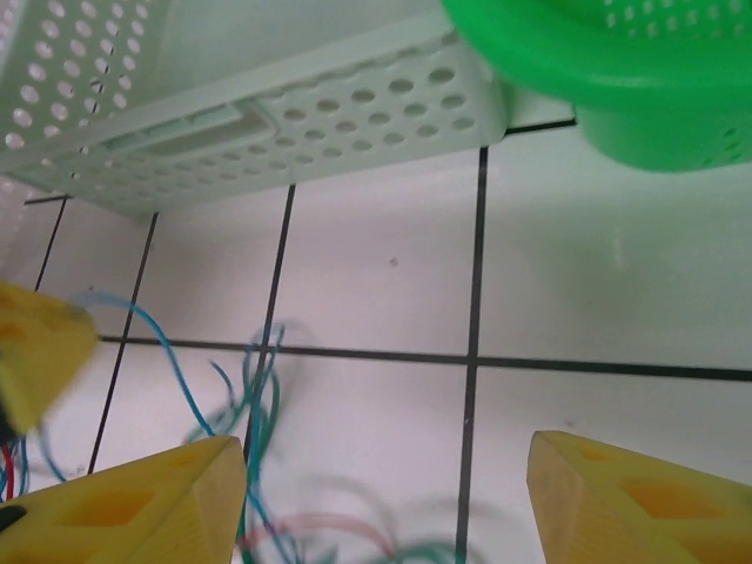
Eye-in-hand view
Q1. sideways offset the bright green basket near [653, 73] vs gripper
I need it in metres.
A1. From here, 0.048 metres to the right.

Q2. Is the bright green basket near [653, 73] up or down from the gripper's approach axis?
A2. Shift up.

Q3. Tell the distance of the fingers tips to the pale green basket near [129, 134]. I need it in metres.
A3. Close to 0.159 metres.

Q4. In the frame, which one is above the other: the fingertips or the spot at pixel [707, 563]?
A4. The fingertips appear above the spot at pixel [707, 563] in the frame.

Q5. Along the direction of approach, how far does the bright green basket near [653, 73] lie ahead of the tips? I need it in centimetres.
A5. Estimated 2.3 centimetres.

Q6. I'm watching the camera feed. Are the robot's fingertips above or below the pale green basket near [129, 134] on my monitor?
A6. The robot's fingertips appear below the pale green basket near [129, 134] in the 2D image.

